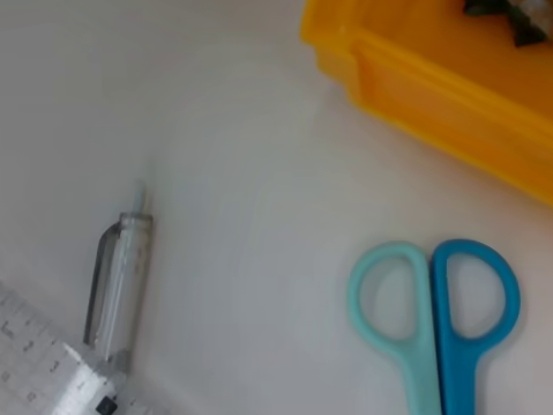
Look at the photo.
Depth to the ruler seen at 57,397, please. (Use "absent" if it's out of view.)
approx. 22.0 centimeters

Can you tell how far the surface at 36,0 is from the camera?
approx. 25.2 centimeters

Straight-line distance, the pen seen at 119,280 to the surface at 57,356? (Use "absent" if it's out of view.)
approx. 3.0 centimeters

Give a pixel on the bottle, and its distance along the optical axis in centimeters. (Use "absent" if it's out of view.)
absent

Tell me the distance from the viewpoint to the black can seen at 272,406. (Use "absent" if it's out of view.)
absent

